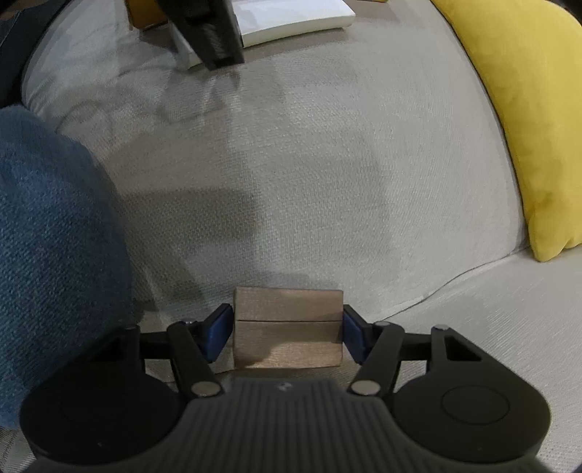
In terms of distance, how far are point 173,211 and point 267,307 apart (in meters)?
0.099

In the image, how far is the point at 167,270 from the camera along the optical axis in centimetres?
17.0

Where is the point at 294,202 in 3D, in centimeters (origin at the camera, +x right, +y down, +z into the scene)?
(0.2, -3.2, 18.7)

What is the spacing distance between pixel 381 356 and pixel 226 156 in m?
0.160

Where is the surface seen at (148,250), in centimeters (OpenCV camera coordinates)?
(-9.9, 0.2, 16.7)

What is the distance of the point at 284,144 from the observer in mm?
185

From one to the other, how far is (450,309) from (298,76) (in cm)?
23.6

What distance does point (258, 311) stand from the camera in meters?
0.123

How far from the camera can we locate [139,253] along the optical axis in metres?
0.165

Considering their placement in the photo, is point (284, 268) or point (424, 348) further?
point (284, 268)

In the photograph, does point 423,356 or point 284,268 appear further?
point 284,268

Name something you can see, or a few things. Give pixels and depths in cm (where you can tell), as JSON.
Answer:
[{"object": "white box", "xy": [298, 18], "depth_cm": 16.7}, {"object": "blue-jeaned leg", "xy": [47, 247]}, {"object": "small brown wooden block", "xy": [288, 327], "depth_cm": 12.3}, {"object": "yellow pillow", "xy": [527, 120]}]

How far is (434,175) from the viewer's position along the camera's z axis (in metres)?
0.214

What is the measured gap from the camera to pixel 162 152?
0.168 meters

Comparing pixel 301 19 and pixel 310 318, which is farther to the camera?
pixel 301 19

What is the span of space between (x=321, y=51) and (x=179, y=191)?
170mm

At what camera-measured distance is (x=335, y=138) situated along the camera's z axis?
19.3 centimetres

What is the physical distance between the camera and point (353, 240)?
0.200 meters
